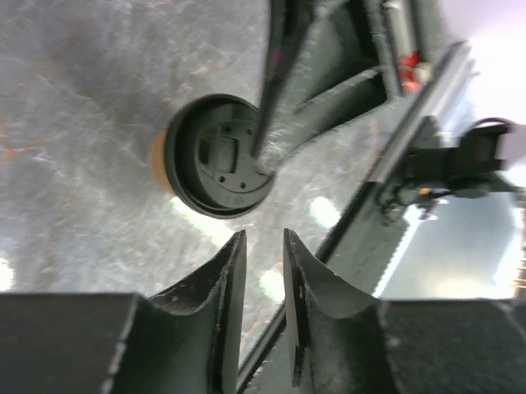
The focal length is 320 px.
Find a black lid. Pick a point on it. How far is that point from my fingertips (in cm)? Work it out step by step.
Where the fingertips would meet: at (264, 238), depth ≈ 14.9 cm
Black lid: at (212, 174), depth ≈ 20.9 cm
Forward = object depth - fingertip depth = 20.9 - 14.9 = 6.0 cm
Right of the fingertips ≈ -3.4 cm
Down from the fingertips ≈ -3.4 cm
Total distance = sqrt(forward^2 + right^2 + down^2) = sqrt(6.0^2 + (-3.4)^2 + (-3.4)^2) = 7.7 cm
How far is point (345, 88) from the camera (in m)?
0.163
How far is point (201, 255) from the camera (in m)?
0.321
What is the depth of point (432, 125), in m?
0.547
